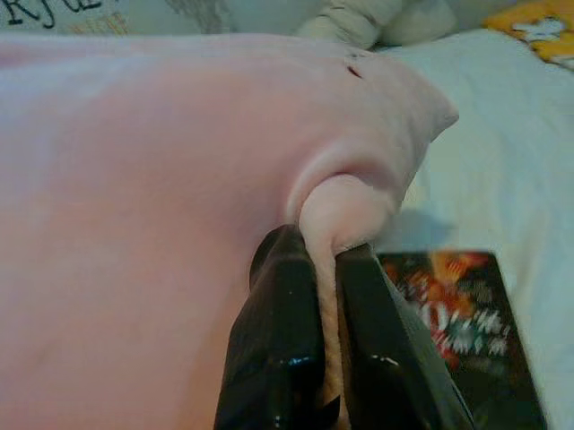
Camera-wise, the spot at pixel x=445, y=377 or the dark printed book seen at x=457, y=313, which is closer? Answer in a sentence. The spot at pixel x=445, y=377 is in front.
The spot at pixel x=317, y=295 to the dark printed book seen at x=457, y=313, how far? A rough figure will do. Answer in a sentence. They're about 26 centimeters apart.
Find the depth of the spot at pixel x=453, y=200. A rough figure will do. Tell me briefly. Roughly 42 centimeters.
what's the real distance the spot at pixel x=528, y=50 to the spot at pixel x=445, y=377
A rough figure will do. Tell me briefly. About 96 centimeters apart.
